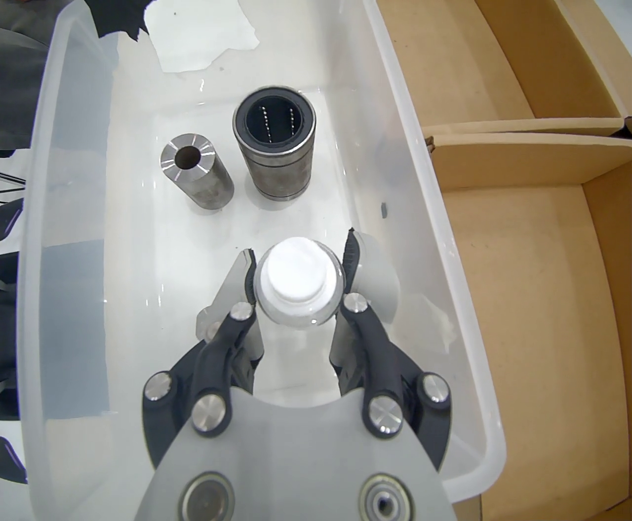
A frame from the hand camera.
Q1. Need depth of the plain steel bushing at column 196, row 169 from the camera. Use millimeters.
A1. 157 mm.

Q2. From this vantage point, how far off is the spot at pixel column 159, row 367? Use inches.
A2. Somewhere near 7.1 in.

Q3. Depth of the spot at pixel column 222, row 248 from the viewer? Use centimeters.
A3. Roughly 19.9 cm from the viewpoint.

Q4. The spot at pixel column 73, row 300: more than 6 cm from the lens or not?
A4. Yes

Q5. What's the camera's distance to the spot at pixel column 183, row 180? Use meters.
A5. About 0.156 m.

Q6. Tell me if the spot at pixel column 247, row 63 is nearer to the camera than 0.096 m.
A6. No

